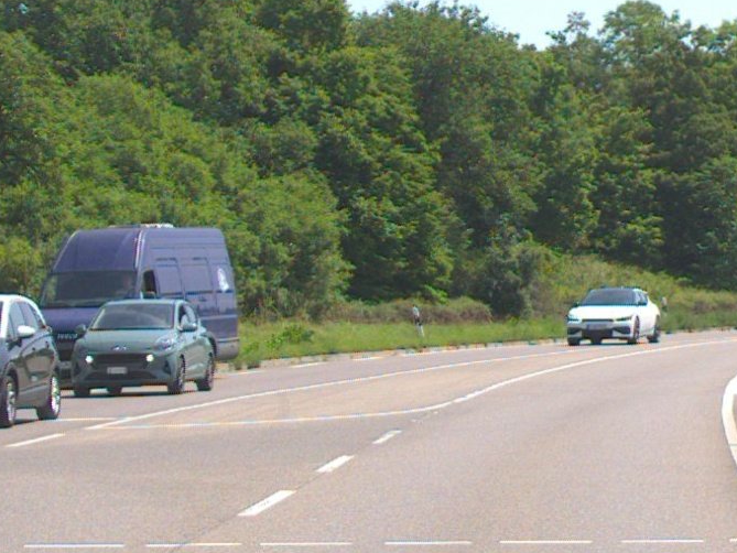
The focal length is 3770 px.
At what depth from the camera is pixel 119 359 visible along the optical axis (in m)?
58.2

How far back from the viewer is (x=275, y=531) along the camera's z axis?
2381 centimetres

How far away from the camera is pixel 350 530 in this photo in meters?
23.8

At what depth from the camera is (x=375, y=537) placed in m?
23.2

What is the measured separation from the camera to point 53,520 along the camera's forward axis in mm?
25022

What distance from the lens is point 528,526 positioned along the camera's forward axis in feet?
79.4

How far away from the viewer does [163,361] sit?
57.8 m

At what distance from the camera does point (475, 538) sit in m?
23.1

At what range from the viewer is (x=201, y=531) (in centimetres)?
2389
